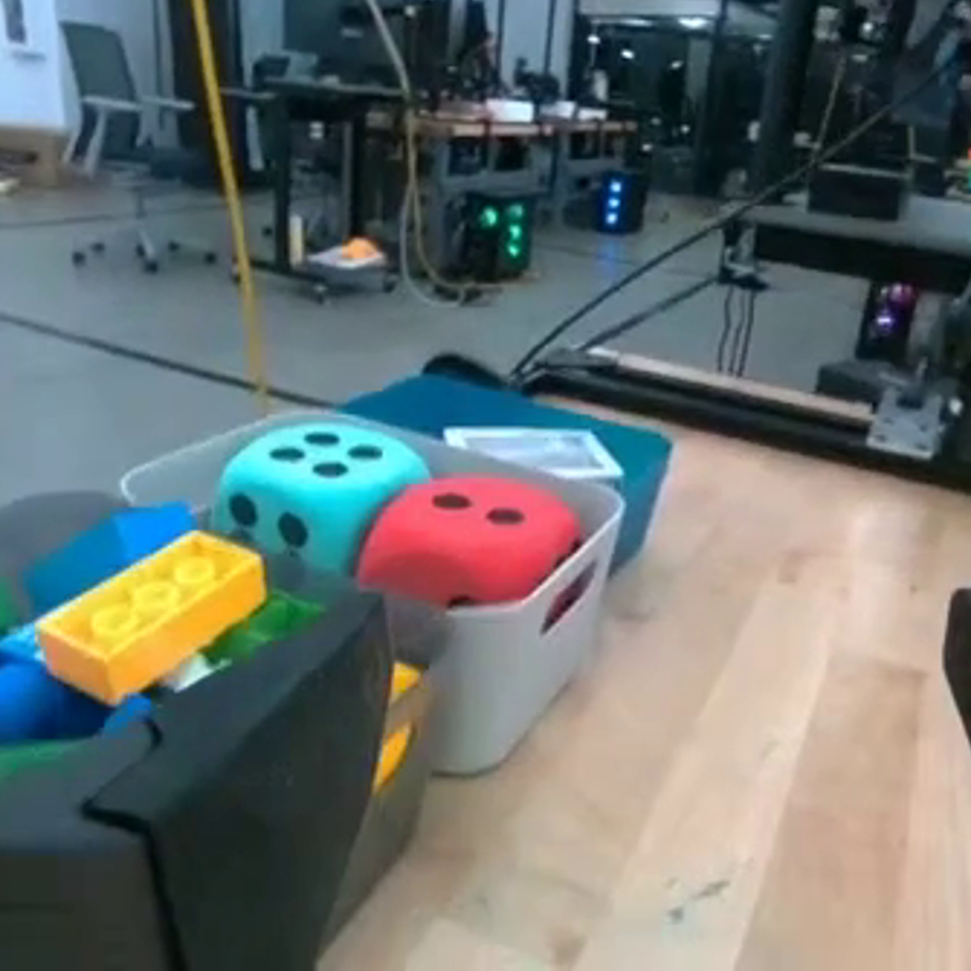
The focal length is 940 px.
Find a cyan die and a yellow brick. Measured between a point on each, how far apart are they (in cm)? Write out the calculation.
Cyan die: pixel (314, 479), depth ≈ 41.7 cm
Yellow brick: pixel (126, 633), depth ≈ 29.0 cm
Offset in the image plane ≈ 5.1 cm
Depth offset = 41.7 − 29.0 = 12.7 cm
Total distance = √(offset in the image plane² + depth offset²) = √(5.1² + 12.7²) = 13.7 cm
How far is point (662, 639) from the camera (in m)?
0.48
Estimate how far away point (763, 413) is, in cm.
80.5
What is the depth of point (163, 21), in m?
4.99
